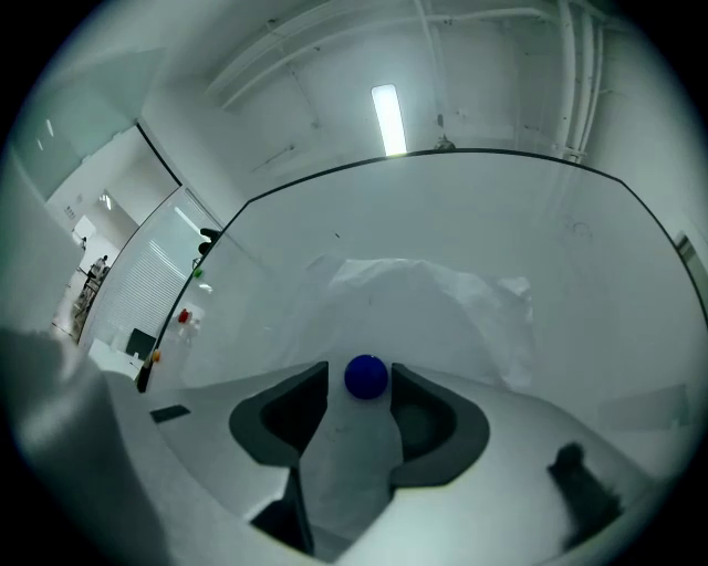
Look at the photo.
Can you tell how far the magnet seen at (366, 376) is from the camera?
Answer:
10.3 centimetres
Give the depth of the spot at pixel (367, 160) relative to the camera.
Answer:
34.5 centimetres
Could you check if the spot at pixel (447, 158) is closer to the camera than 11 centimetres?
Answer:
No
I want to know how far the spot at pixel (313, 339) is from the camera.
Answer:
13.4 centimetres
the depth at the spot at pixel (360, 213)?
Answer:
21.9 centimetres
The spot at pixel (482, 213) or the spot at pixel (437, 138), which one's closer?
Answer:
The spot at pixel (482, 213)
